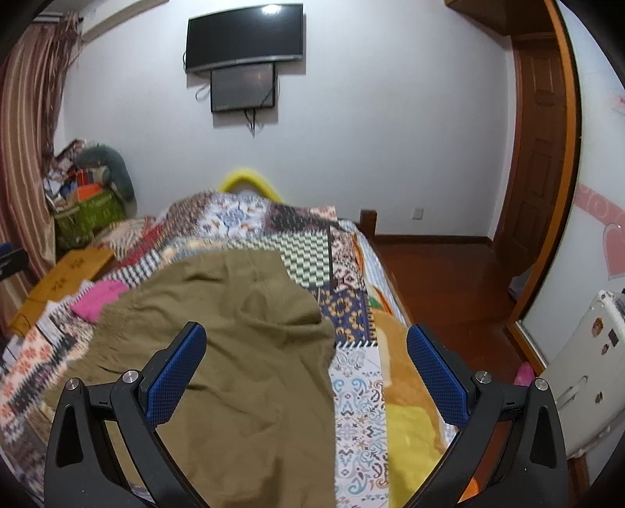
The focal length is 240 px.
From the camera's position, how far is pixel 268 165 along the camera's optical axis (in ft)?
4.721

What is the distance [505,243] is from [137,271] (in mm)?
2344

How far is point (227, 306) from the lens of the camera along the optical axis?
0.353 m

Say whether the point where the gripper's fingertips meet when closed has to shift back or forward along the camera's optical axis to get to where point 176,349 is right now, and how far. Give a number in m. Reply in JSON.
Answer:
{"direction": "back", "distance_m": 0.044}

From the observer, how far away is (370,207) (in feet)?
5.348

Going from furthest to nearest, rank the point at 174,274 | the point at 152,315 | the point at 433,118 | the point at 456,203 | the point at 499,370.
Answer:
the point at 456,203 > the point at 433,118 > the point at 499,370 > the point at 174,274 > the point at 152,315

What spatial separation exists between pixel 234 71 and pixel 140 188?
1044 millimetres

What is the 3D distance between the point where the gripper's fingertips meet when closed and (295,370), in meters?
0.193

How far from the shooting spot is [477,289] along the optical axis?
1291 mm

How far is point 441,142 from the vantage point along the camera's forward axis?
1366 millimetres

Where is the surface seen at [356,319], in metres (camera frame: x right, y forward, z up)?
(0.080, 0.369, -0.095)

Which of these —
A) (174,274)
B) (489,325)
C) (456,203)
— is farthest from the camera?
(456,203)

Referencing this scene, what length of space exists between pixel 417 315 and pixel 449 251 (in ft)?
2.836

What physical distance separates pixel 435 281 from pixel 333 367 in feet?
4.444

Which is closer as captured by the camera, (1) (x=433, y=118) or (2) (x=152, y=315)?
(2) (x=152, y=315)

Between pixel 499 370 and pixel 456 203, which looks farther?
pixel 456 203

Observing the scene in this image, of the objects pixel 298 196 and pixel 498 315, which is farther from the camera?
pixel 298 196

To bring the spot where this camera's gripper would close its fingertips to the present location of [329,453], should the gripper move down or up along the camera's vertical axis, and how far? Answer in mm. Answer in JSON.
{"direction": "down", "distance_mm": 168}

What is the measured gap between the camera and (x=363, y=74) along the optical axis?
3.737 feet

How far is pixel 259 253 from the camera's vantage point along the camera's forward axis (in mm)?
491

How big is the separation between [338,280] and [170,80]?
163.9 centimetres

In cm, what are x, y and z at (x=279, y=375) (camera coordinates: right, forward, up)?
(-3.2, 28.2, -14.8)

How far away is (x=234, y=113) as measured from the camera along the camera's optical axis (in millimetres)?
1244

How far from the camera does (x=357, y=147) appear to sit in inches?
55.11

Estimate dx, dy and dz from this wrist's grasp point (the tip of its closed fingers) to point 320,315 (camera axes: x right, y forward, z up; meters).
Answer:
(0.020, 0.209, -0.043)

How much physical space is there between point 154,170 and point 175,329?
5.048 ft

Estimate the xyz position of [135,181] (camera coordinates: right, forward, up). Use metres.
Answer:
(-1.236, 1.379, 0.567)
